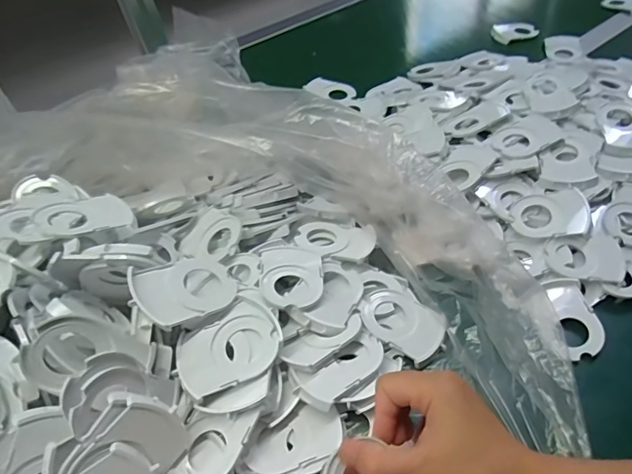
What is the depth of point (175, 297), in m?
0.37
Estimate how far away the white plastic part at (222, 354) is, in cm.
36.3
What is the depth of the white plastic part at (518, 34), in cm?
82.3
